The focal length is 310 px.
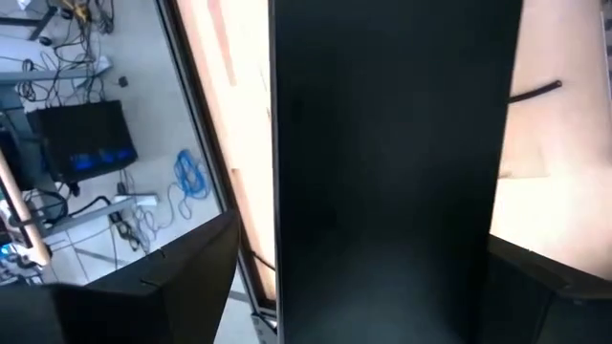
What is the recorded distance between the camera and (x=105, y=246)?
10.900 ft

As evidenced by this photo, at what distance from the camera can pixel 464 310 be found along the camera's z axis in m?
0.079

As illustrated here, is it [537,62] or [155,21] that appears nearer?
[537,62]

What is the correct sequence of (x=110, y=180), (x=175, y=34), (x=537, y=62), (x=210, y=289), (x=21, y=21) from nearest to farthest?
(x=210, y=289) < (x=537, y=62) < (x=175, y=34) < (x=21, y=21) < (x=110, y=180)

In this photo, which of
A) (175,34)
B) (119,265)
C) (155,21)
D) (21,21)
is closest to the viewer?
(175,34)

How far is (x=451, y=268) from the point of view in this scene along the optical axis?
76mm

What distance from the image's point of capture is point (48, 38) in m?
2.336

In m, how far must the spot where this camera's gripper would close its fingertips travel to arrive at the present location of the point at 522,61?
0.203

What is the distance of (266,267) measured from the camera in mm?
451

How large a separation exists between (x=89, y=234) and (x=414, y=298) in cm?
417.2

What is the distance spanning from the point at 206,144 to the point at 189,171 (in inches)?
66.21

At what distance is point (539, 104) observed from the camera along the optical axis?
0.218 meters

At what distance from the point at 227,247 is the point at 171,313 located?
30 millimetres

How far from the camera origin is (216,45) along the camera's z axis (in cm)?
37.4

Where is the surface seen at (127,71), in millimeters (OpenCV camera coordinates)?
(-1199, -692, 2037)

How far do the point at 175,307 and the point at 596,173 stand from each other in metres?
0.272

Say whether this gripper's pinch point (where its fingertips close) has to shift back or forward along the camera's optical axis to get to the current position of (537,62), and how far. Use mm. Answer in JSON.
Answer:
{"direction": "forward", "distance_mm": 102}

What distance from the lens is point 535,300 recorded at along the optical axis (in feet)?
0.206

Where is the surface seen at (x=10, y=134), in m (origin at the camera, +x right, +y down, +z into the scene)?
(-1.768, -0.245, 1.824)

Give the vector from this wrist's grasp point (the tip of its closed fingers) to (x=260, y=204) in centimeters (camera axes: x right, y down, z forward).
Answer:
(-7.4, 2.1, 30.6)

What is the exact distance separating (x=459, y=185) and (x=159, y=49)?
2076 millimetres

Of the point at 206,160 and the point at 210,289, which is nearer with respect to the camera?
the point at 210,289

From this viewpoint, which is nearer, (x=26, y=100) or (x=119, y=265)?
(x=26, y=100)

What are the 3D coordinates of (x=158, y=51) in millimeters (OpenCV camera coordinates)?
(-880, -729, 1802)

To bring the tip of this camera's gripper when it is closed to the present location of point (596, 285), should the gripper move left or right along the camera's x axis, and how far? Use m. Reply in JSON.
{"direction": "right", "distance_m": 0.046}

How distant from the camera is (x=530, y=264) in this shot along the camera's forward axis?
6.9 cm

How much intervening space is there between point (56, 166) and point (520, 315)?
246.1 cm
